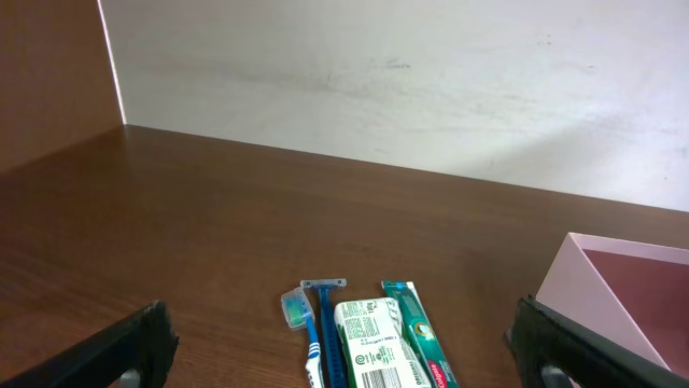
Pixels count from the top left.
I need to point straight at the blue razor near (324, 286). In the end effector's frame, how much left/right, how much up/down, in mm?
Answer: 19 millimetres left / 161 millimetres down
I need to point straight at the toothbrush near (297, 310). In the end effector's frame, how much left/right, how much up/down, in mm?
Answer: 41 millimetres left / 158 millimetres down
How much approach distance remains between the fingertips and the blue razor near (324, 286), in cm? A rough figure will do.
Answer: 20 centimetres
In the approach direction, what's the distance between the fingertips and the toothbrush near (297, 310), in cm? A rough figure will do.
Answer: 16 centimetres
